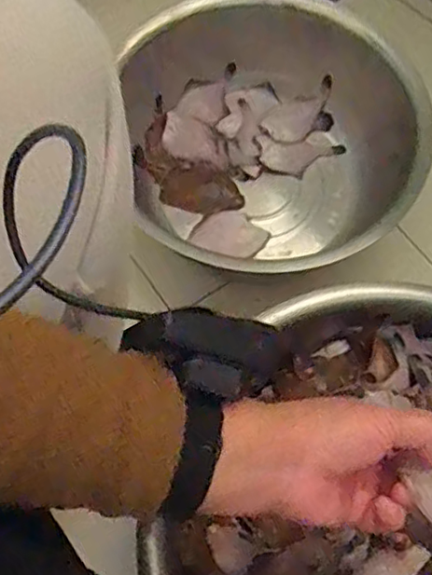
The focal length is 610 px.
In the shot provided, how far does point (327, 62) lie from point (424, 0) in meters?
0.26

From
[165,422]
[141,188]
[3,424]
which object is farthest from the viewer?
[141,188]

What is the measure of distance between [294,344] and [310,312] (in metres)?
0.06

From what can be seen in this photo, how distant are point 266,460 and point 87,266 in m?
0.16

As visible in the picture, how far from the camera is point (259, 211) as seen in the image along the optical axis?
30.76 inches

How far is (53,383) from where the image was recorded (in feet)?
0.93

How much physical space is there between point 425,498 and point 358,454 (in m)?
0.05

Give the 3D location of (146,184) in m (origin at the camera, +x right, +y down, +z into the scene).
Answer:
(-0.088, -0.131, 0.783)

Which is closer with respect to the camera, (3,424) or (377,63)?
(3,424)

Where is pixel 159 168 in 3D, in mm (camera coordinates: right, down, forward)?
(-73, -153, 798)

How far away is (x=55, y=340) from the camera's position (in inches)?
11.59

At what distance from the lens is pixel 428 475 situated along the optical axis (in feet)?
1.14

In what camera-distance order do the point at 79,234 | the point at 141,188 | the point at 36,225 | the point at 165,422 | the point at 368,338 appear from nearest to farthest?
the point at 165,422 → the point at 36,225 → the point at 79,234 → the point at 368,338 → the point at 141,188

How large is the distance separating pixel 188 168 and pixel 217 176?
0.128 ft

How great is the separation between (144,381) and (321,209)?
53.1 cm

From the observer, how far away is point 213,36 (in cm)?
78.3

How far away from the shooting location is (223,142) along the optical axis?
0.81 m

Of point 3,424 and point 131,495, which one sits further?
point 131,495

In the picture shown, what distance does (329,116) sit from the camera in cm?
83.0

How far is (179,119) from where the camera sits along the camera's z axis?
81.1cm

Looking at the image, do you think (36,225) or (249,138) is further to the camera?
(249,138)

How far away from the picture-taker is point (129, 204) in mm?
400

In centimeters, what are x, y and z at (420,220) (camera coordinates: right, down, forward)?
(26.6, -8.7, 79.1)
